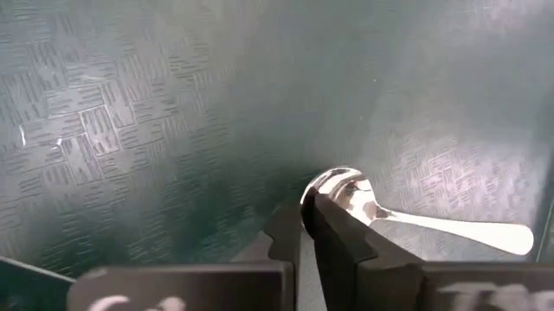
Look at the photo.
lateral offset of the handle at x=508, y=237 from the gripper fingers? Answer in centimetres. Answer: 13.8 centimetres to the right.
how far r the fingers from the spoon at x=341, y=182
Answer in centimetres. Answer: Approximately 2.7 centimetres.
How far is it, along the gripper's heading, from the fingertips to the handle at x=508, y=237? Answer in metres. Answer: Approximately 0.056 metres.
